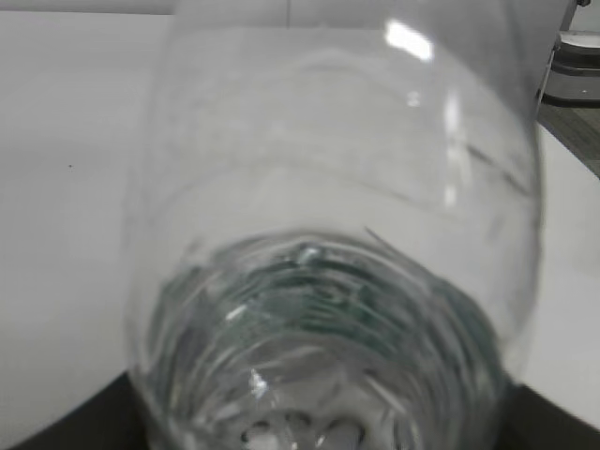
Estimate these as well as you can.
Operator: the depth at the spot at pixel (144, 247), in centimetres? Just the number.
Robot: 23.1
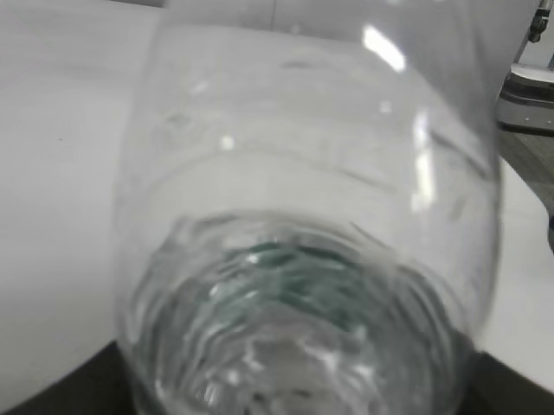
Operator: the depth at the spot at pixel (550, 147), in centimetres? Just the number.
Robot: 212.4
